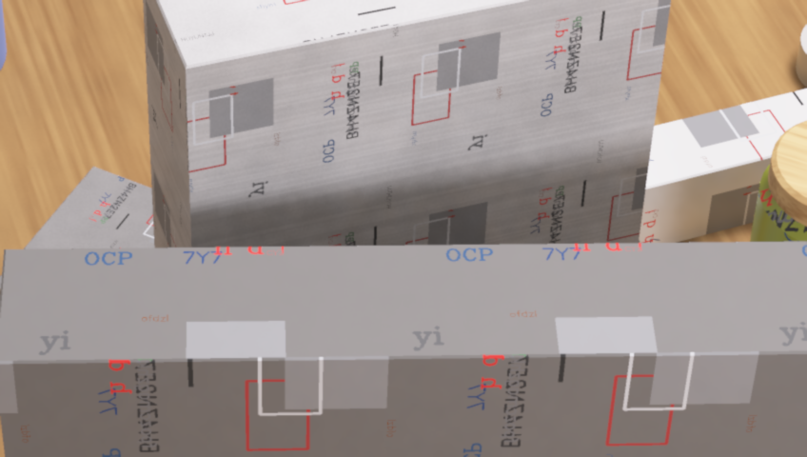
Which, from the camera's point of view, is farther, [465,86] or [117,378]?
[465,86]

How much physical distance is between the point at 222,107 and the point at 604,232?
0.645ft

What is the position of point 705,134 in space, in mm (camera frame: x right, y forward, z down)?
(144, 1272, -45)

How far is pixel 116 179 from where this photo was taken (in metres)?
1.259

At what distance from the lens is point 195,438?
3.169 ft

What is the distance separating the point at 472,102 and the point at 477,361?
121mm

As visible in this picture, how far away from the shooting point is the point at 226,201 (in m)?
1.012

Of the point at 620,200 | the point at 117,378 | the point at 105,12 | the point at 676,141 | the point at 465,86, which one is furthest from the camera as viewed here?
the point at 105,12

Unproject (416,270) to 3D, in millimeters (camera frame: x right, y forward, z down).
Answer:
(5, 971, 15)

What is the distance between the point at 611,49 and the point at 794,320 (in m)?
0.135

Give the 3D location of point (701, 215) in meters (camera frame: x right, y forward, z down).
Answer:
(0.142, 1.274, -0.006)

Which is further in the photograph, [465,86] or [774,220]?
[774,220]

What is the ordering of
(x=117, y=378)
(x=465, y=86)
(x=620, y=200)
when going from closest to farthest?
(x=117, y=378)
(x=465, y=86)
(x=620, y=200)

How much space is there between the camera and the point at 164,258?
0.971 meters

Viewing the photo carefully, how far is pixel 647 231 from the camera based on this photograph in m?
1.267

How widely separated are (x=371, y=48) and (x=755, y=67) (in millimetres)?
437

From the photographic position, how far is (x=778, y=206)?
112.0 cm

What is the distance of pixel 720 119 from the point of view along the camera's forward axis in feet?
4.199

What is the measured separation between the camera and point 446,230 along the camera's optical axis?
1064 millimetres

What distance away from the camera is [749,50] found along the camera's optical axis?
4.536 ft

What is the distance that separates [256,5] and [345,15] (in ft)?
0.109

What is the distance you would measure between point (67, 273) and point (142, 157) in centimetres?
35.1
